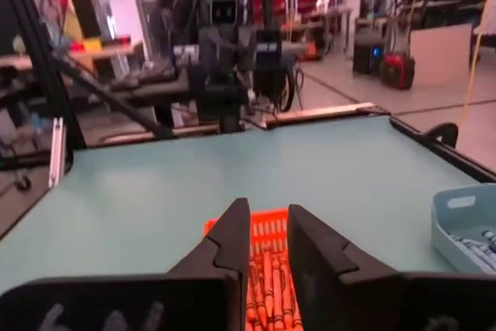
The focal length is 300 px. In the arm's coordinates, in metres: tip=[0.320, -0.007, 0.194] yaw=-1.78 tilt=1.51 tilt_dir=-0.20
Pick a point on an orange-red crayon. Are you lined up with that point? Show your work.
Orange-red crayon: pixel (277, 279)
Spot straight below the gripper: below the picture
Offset right in the picture ≈ 0.009 m
Offset up in the picture ≈ 0.136 m
Picture right, in the arm's axes = (cos(yaw), sin(yaw)) = (cos(-1.78), sin(-1.78)) = (-0.208, -0.978)
Picture up, in the arm's axes = (-sin(yaw), cos(yaw)) = (0.978, -0.208)
Move = offset right × picture right + offset up × picture up = 0.009 × (-0.208, -0.978) + 0.136 × (0.978, -0.208) = (0.131, -0.037) m
Target = tip + move = (0.320, -0.007) + (0.131, -0.037) = (0.451, -0.044) m
Distance to move = √(0.131² + (-0.037)²) = 0.136 m
Lined up (within 0.02 m)? 0.136 ≥ 0.02, so no
